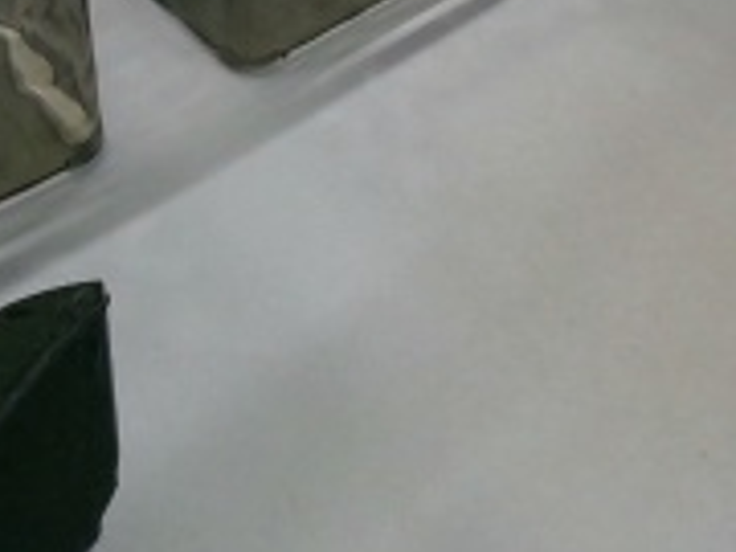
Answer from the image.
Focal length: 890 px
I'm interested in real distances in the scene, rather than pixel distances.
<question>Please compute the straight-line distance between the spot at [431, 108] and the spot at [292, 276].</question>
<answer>76 mm</answer>
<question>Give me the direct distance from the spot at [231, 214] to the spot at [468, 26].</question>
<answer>110 mm</answer>
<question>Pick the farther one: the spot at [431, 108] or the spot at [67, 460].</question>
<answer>the spot at [431, 108]</answer>
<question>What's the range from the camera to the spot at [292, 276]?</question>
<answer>234 mm</answer>
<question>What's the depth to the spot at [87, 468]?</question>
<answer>88 mm</answer>
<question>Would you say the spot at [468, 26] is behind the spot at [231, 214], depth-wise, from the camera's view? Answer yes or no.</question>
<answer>yes</answer>
